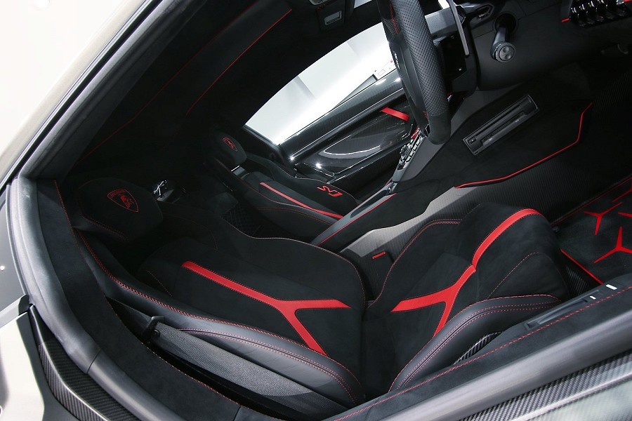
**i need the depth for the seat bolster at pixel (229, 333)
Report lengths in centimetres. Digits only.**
100.3

